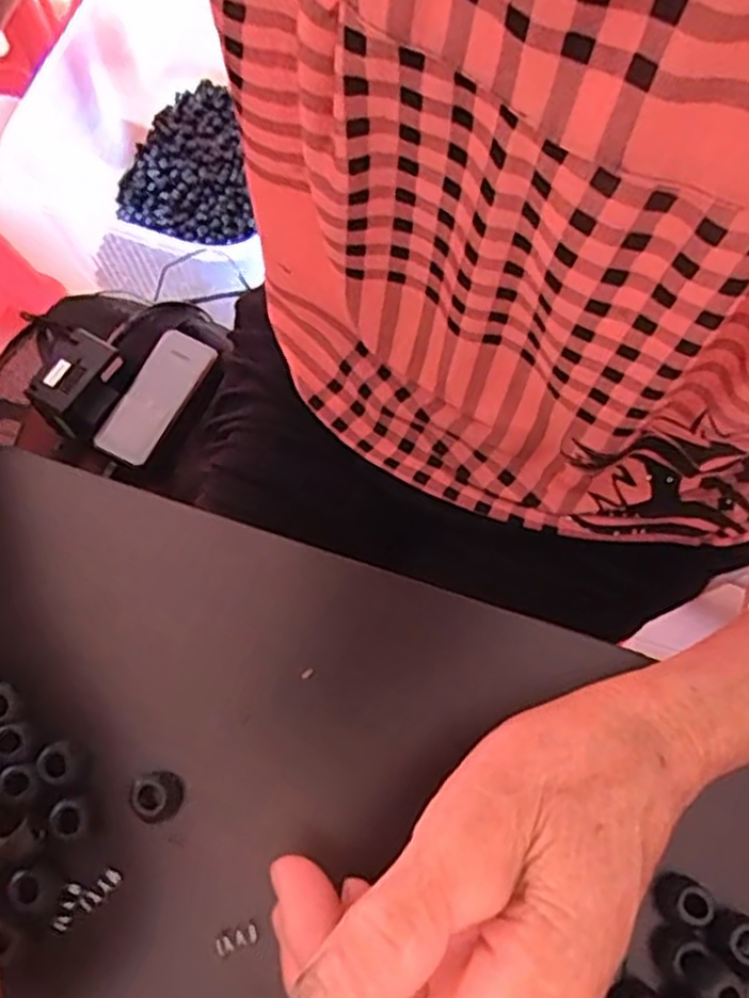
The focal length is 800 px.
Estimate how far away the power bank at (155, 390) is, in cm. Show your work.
Edges: (196, 339), (115, 459)
Physical size ≈ 12.9 cm
Apparent size = √((196 − 115)² + (459 − 339)²) = 145 px
Depth = focal length × physical size / apparent size = 800 × 12.9 / 145 = 71.2 cm
